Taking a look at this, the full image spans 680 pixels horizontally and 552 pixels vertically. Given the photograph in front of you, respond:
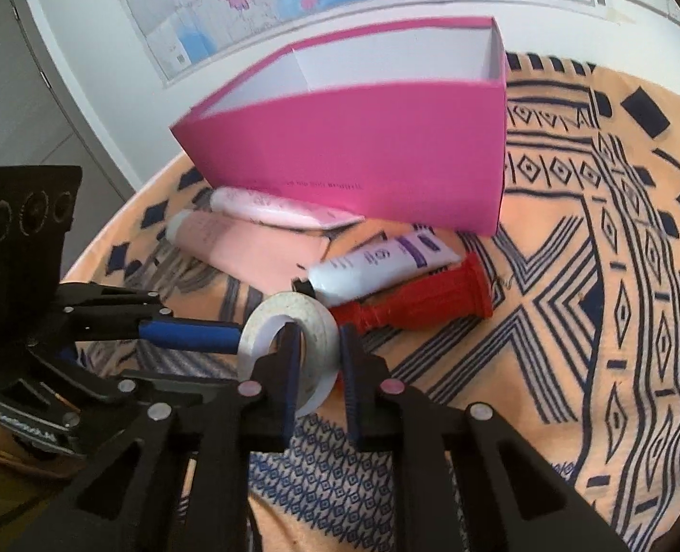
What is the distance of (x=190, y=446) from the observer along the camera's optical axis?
0.06 metres

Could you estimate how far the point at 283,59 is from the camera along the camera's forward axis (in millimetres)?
325

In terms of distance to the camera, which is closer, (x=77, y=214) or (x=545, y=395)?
(x=545, y=395)

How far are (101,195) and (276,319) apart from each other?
4.724 ft

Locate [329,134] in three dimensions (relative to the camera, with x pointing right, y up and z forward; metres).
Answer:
(-0.005, 0.087, 0.166)

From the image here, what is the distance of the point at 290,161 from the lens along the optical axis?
7.97 inches

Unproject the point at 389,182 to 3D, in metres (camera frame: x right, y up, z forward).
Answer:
(0.032, 0.059, 0.181)

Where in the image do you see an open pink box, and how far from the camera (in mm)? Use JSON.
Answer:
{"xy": [369, 148], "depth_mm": 164}

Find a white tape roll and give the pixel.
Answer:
(301, 340)

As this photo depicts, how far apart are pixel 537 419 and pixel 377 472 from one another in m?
0.08

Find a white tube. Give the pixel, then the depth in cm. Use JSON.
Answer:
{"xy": [378, 263], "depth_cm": 16.1}

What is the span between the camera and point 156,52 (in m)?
0.47

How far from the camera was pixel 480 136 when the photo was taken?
0.12 m

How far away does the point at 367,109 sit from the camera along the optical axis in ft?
0.46

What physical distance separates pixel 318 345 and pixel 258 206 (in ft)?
0.48

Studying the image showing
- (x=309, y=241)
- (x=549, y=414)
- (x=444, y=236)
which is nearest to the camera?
(x=549, y=414)

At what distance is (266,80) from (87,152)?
122.1 cm

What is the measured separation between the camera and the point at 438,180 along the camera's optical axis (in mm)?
161

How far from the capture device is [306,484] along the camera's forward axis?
0.12 meters

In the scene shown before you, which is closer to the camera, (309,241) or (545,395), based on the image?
(545,395)
